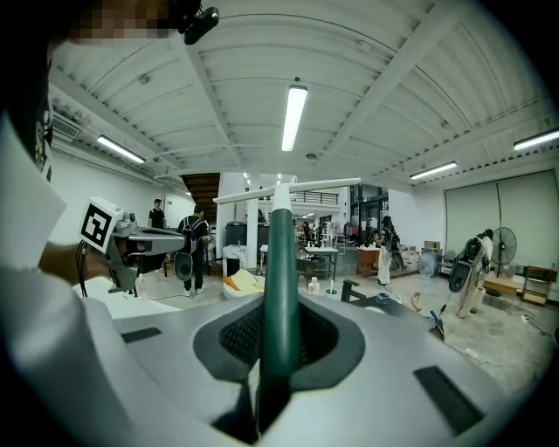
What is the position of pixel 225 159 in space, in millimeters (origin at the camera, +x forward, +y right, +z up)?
(2955, -1389, 1654)

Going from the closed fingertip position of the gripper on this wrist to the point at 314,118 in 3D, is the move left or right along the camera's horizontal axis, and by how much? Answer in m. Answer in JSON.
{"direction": "right", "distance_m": 0.506}

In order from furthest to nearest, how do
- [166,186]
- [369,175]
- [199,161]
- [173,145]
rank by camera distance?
[166,186] > [369,175] > [199,161] > [173,145]

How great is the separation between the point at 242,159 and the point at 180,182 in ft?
10.261

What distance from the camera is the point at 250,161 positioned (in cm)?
307.8

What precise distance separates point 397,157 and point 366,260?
2.666m

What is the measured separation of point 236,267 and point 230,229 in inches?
41.86

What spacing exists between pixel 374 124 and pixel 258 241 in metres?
3.426

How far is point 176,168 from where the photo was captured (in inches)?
112.96

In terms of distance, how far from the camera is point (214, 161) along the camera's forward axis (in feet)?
9.800

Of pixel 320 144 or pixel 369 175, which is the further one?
pixel 369 175

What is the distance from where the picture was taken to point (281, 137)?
2226mm

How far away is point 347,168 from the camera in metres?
3.205

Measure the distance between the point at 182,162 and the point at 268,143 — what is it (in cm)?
254.8

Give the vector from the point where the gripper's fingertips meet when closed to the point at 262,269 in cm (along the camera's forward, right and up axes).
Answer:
(291.9, -44.2, -99.2)

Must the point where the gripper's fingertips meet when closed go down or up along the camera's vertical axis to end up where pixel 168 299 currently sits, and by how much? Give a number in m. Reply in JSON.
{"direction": "down", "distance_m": 1.220}

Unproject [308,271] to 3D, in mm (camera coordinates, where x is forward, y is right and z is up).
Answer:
(2512, 543, -927)

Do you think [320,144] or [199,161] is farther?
[199,161]

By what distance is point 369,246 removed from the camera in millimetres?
3437

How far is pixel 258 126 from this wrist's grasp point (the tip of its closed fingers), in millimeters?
2540

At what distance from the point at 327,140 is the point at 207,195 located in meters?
3.889

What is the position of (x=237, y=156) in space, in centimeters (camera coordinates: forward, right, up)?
(262.2, -96.9, 150.7)

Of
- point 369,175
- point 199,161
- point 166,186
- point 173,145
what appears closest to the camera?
point 173,145

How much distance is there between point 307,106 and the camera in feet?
4.765

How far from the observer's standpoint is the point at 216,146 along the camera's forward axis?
2.079 meters

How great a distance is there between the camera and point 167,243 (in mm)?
194

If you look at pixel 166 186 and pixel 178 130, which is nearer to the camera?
pixel 178 130
